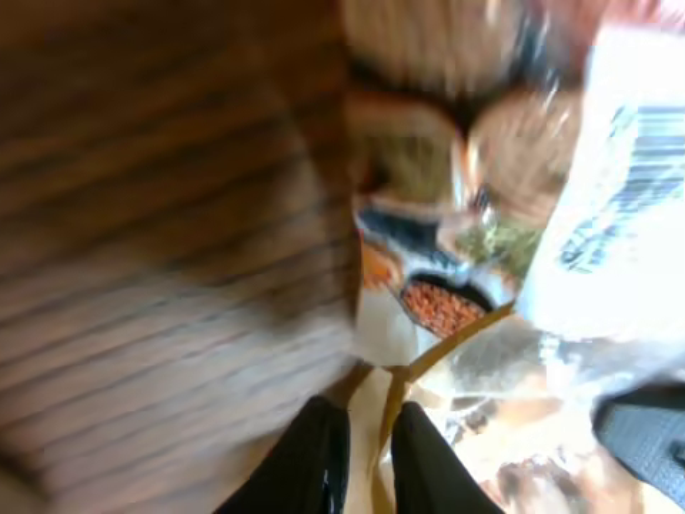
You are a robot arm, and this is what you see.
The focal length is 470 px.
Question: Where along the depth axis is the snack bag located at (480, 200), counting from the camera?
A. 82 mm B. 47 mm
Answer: A

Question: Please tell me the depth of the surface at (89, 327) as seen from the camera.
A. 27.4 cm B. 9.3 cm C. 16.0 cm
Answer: B

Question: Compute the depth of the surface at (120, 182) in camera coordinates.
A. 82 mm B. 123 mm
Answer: A

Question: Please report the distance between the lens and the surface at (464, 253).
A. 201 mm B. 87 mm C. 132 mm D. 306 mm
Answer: B

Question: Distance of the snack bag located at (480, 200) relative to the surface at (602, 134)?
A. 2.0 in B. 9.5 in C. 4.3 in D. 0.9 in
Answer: D

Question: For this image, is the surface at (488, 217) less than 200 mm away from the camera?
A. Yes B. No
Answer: A

